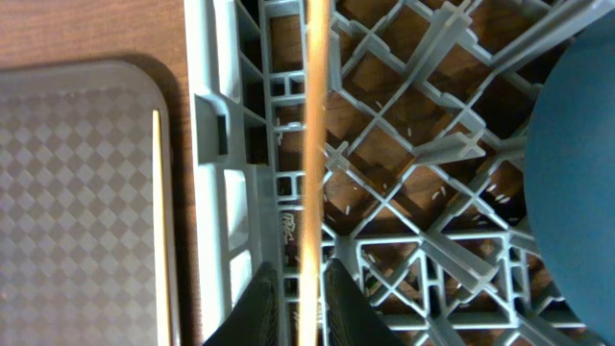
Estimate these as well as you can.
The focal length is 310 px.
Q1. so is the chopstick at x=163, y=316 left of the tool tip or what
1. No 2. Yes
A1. 2.

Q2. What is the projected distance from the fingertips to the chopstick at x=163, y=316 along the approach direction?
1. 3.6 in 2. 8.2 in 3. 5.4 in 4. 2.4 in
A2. 1.

